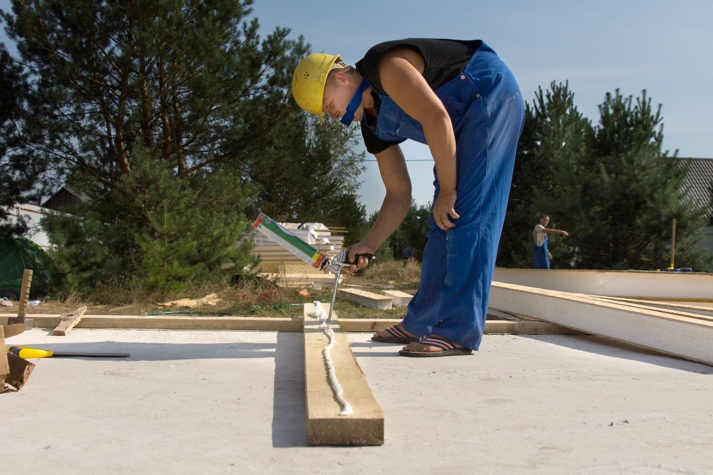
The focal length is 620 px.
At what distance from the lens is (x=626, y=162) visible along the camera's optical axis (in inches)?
560

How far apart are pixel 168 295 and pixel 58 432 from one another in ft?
18.9

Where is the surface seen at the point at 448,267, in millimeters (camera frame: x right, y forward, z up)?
(368, 2469, -120)

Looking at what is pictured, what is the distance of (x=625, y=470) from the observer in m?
1.20

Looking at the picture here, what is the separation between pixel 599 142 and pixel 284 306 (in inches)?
457

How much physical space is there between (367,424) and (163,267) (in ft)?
19.8

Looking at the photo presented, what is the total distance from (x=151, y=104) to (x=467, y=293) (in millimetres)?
6480

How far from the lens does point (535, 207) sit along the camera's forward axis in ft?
51.6

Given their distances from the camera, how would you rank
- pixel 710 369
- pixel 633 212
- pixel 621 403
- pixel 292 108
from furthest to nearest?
pixel 633 212, pixel 292 108, pixel 710 369, pixel 621 403

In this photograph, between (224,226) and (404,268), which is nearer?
(224,226)

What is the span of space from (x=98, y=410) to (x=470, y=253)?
145cm

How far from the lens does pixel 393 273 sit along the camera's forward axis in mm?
15891

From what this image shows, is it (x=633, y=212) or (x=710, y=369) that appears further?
(x=633, y=212)

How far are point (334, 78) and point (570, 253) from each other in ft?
44.1

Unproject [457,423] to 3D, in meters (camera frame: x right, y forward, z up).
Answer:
(0.25, 1.52, -0.46)

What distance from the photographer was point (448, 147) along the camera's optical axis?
2.33m

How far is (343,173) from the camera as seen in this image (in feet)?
80.3

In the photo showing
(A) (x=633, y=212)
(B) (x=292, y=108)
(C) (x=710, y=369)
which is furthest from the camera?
(A) (x=633, y=212)

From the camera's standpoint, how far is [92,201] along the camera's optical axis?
24.1 ft

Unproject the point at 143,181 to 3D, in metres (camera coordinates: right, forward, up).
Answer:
(-2.48, 7.16, 0.65)

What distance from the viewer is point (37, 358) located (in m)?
2.29

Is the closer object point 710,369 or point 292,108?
point 710,369

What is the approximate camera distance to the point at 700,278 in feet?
25.8
